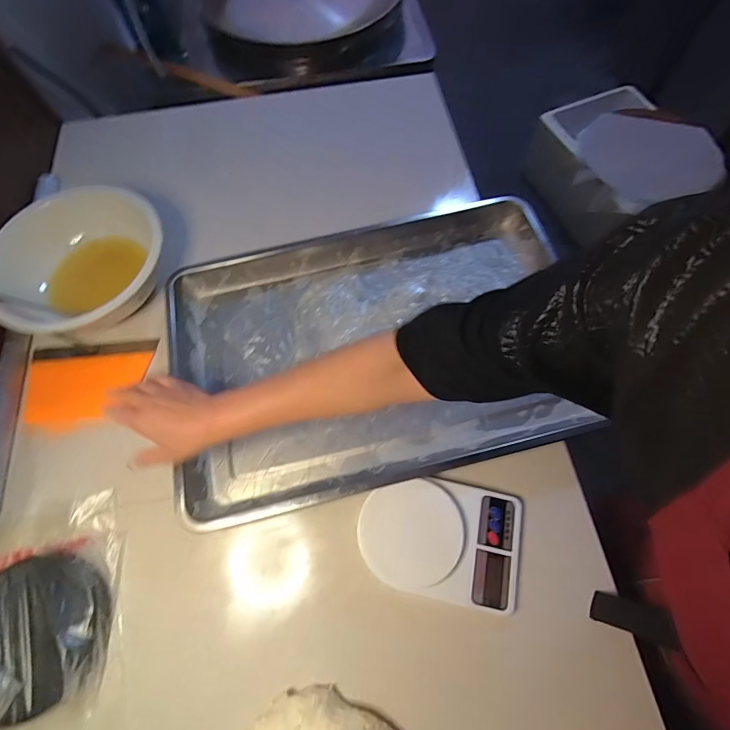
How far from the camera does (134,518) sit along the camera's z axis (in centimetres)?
51.1

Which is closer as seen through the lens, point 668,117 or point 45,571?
point 45,571

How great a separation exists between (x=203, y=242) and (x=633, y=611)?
109.6 cm

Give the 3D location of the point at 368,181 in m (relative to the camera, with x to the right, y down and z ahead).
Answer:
(0.011, -0.512, 1.068)

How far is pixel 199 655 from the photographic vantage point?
459 millimetres

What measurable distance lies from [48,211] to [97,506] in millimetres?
440

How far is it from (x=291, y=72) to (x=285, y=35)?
0.31 m

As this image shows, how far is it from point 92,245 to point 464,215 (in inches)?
24.47

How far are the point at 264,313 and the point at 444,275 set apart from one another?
30.3cm

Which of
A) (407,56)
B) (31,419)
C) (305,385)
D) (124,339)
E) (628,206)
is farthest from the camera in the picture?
(628,206)

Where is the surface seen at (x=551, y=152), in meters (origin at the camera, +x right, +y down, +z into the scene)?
(0.781, -0.893, 1.602)

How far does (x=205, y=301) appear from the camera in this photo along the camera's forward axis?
635 mm

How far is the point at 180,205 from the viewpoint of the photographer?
932mm

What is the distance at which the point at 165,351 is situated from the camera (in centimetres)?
57.4

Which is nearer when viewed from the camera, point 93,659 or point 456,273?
point 93,659

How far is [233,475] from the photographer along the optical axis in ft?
1.72

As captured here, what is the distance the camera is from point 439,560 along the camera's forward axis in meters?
0.46

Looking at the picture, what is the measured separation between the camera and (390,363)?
1.241ft

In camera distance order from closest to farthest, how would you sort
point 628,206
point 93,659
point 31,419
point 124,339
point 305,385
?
point 305,385 < point 93,659 < point 31,419 < point 124,339 < point 628,206

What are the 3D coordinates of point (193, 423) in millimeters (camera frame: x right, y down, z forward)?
(-192, 65, 426)

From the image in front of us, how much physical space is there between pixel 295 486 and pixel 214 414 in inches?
6.41

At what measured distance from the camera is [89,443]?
1.785ft

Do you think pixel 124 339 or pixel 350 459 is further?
pixel 124 339
